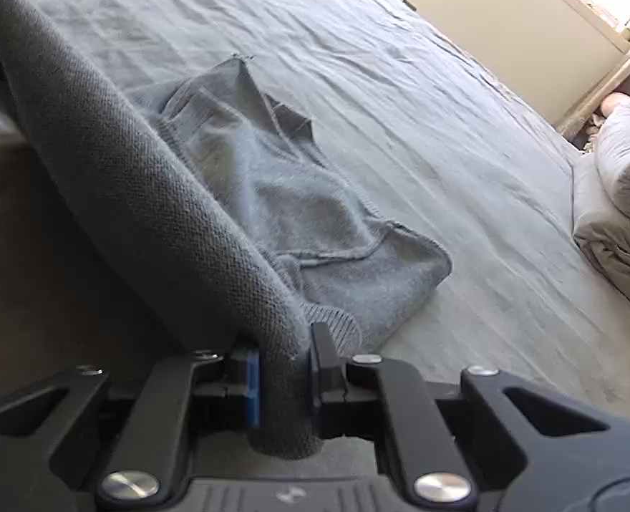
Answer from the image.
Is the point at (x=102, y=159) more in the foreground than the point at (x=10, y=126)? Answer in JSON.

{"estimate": true}

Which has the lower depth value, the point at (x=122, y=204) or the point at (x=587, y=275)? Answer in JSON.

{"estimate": "point at (x=122, y=204)"}

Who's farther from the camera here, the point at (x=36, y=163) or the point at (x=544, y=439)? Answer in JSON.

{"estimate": "point at (x=36, y=163)"}

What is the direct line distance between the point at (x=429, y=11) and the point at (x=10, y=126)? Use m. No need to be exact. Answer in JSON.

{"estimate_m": 2.63}

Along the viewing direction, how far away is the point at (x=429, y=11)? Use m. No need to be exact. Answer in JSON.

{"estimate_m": 2.48}

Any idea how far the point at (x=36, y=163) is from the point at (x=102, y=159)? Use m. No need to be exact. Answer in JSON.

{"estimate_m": 0.15}

